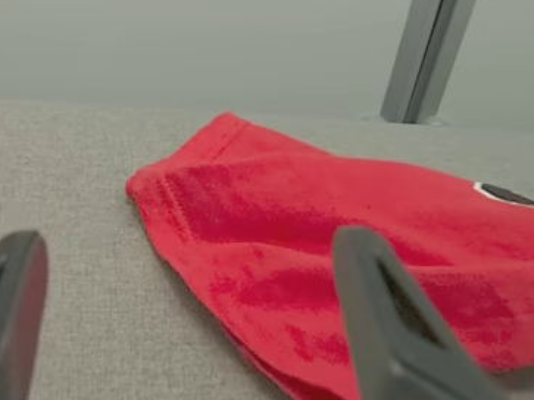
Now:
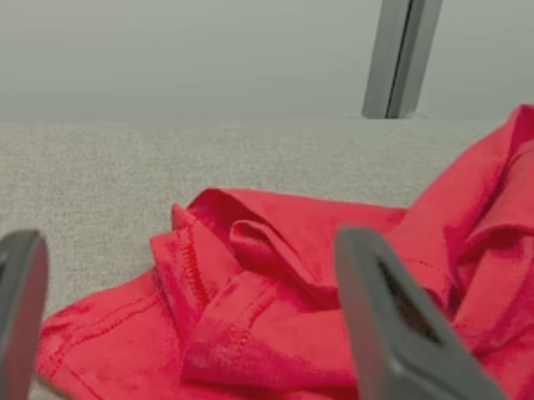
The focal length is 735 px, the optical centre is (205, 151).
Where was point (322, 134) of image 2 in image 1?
[350, 137]
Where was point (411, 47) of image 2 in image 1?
[436, 48]
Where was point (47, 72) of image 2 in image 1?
[56, 45]
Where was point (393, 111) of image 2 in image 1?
[411, 112]
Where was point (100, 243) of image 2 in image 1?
[109, 244]
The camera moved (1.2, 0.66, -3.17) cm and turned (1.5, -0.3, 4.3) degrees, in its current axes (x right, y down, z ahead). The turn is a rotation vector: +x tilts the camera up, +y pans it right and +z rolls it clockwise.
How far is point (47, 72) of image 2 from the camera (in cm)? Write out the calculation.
In image 1: (56, 45)
Lens distortion: small
Corrected for the turn = (56, 45) rotated by (-1.5, 0.3, -4.3) degrees = (54, 76)
Shift in x = 54 - 47 = 7 px, too small to triangulate
Estimated depth ~ 73.7 cm
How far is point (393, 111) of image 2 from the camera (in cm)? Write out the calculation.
In image 1: (411, 112)
Lens distortion: small
Corrected for the turn = (411, 112) rotated by (-1.5, 0.3, -4.3) degrees = (412, 116)
Shift in x = 412 - 393 = 19 px
Pixels from centre = 412 - 205 = 207 px
Depth = (focal length * move right - pixels from centre * move ahead) / shift = (735 * 1.2 - 207 * (-3.17)) / 19 = (882 - (-656.19)) / 19 = 1538.19 / 19 = 81.0 cm
